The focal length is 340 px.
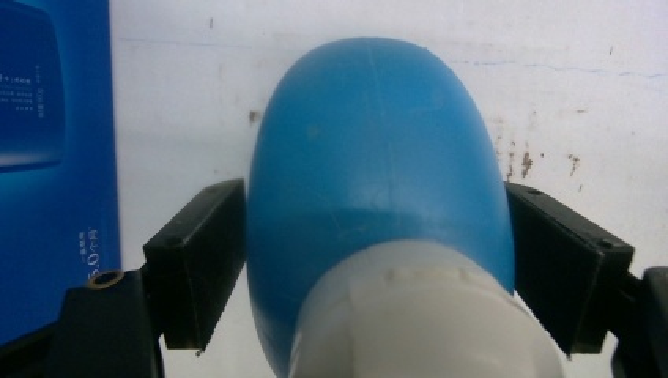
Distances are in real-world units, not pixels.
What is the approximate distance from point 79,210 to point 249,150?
9.7 cm

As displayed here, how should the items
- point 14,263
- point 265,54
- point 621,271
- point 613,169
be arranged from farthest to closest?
point 613,169, point 265,54, point 14,263, point 621,271

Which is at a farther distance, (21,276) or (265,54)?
(265,54)

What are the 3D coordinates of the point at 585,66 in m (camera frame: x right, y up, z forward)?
(0.159, 0.077, 0.214)

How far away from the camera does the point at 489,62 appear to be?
0.211 meters

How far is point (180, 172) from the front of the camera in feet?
0.711

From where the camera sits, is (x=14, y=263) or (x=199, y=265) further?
(x=14, y=263)

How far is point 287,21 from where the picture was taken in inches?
7.89

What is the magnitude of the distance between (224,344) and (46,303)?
0.117 m

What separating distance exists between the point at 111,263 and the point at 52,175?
3.00 inches

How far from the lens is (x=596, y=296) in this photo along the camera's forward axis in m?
0.071

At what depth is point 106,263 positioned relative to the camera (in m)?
0.209

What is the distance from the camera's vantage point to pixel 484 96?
216mm

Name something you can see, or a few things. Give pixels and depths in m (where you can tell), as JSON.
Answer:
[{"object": "white sheet", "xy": [552, 95], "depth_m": 0.217}, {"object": "blue bottle", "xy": [374, 158]}, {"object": "blue cardboard box", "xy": [46, 158], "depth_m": 0.156}, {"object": "white cap", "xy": [416, 314]}]

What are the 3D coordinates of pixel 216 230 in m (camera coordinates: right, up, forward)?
(-0.029, -0.010, 0.084)

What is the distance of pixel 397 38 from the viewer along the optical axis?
8.09 inches

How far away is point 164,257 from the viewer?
0.069 m

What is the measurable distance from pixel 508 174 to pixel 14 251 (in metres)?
0.268
